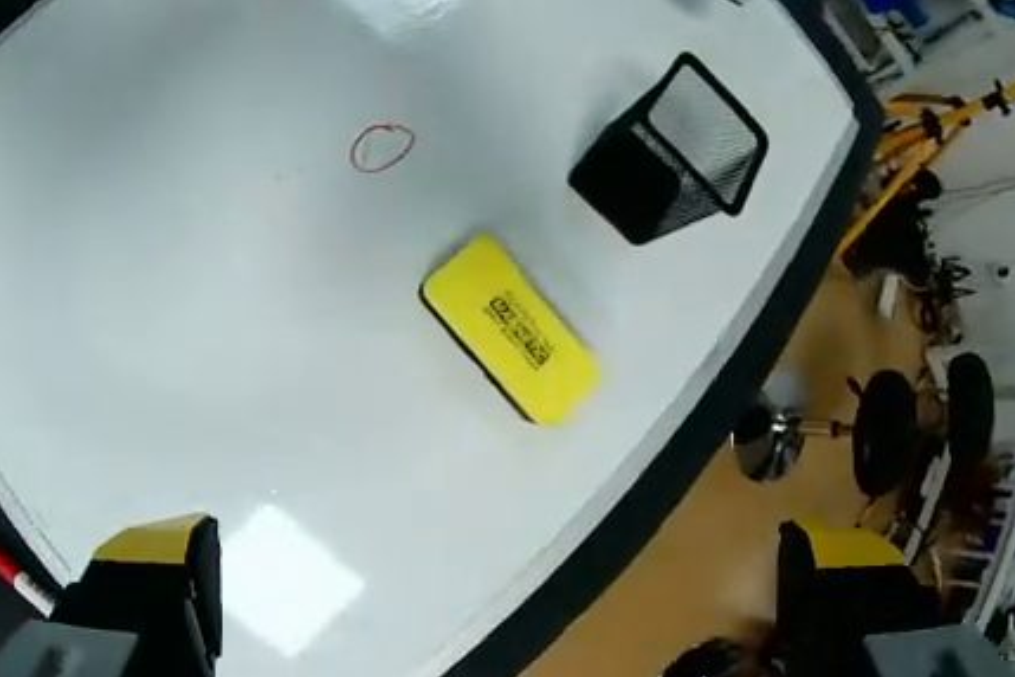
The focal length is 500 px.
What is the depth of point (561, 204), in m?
0.324
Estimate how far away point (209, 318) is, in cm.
24.7
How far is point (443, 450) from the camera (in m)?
0.281
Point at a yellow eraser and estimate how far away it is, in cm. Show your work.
Position in the image: (479, 294)
Edge pixels: (451, 259), (574, 406)
Span in the image = √((574 - 451)² + (406 - 259)²) = 192 px
True span ≈ 10.8 cm
Distance = focal length × true span / span in the image = 500 × 10.8 / 192 = 28.1 cm
